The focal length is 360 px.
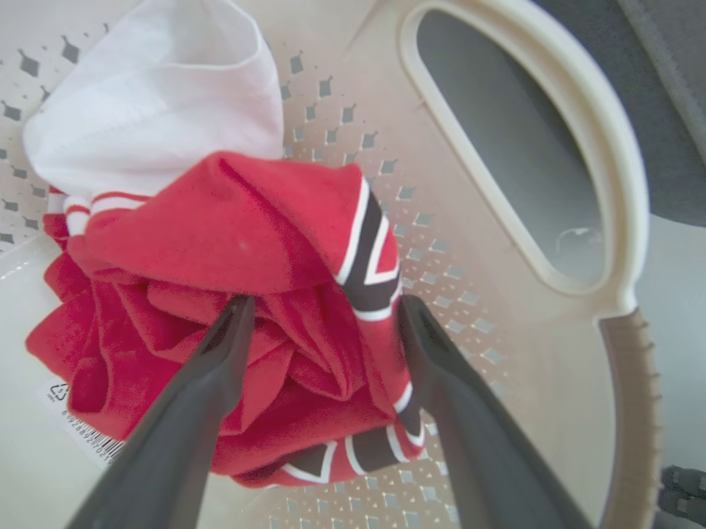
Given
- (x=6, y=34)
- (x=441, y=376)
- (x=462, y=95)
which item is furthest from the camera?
(x=462, y=95)

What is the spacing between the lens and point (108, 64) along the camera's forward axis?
12.0 cm

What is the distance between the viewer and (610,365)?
4.36 inches

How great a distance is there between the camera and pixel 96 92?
0.12 metres

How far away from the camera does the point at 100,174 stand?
0.416 ft

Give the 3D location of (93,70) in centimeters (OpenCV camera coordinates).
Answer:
(-9.4, -7.0, 12.0)

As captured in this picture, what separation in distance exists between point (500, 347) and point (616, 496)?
0.06m

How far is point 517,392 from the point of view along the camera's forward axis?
140 millimetres

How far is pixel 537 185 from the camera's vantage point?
35.1cm

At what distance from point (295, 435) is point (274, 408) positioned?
0.041 ft

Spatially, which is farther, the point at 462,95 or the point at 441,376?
the point at 462,95

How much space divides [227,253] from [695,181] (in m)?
0.30

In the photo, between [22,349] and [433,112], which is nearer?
[433,112]

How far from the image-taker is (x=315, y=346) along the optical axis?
10.5 centimetres

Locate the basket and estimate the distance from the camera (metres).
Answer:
(606,184), 0.091 metres

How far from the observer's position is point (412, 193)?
14.6 cm

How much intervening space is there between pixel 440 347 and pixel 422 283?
0.08 m

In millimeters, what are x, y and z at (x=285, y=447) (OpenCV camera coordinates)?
(-21, 57, 112)
